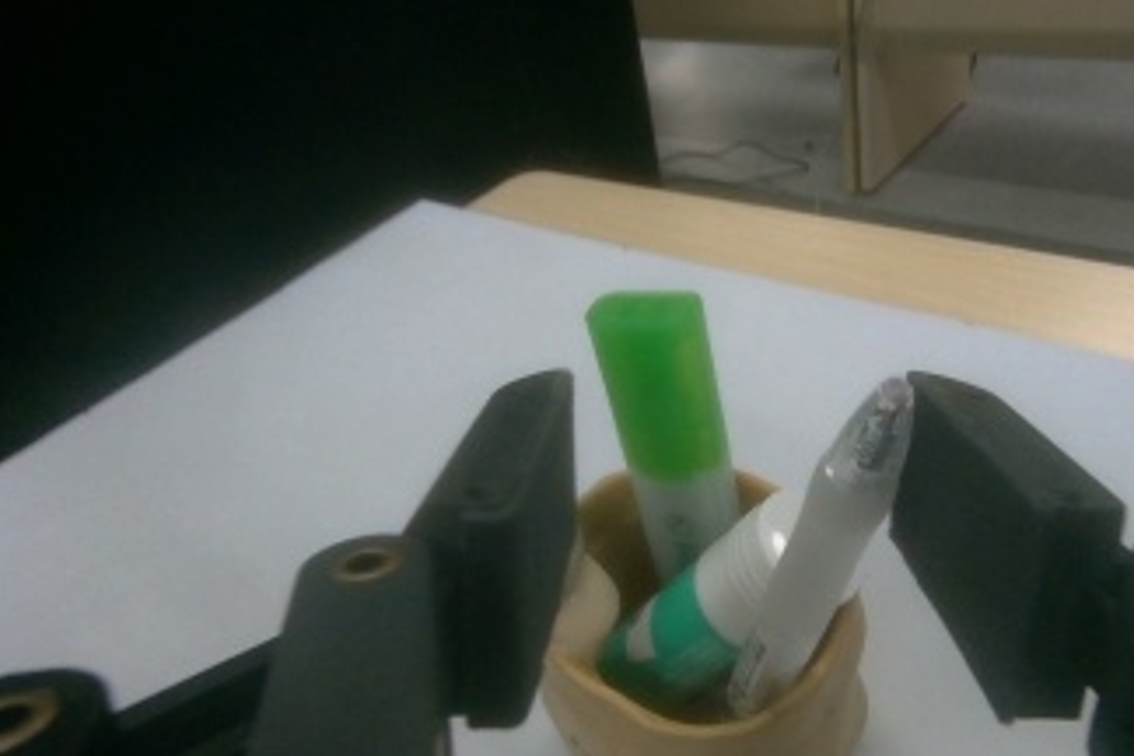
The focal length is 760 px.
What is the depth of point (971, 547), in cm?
7.9
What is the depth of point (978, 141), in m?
1.869
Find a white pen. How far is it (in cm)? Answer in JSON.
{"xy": [820, 554], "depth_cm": 10.4}
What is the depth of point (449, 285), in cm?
45.1
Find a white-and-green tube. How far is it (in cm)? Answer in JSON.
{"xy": [698, 614], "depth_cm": 16.0}
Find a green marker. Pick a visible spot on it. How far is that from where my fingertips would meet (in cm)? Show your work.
Where the fingertips would meet: pixel (727, 422), depth ≈ 11.2 cm
Green marker: pixel (663, 397), depth ≈ 16.0 cm
Forward = object depth - fingertip depth = 16.0 - 11.2 = 4.8 cm
Right of the fingertips ≈ -1.0 cm
Down from the fingertips ≈ -0.2 cm
Straight-line distance = √(forward² + right² + down²) = √(4.8² + (-1.0)² + (-0.2)²) = 4.9 cm
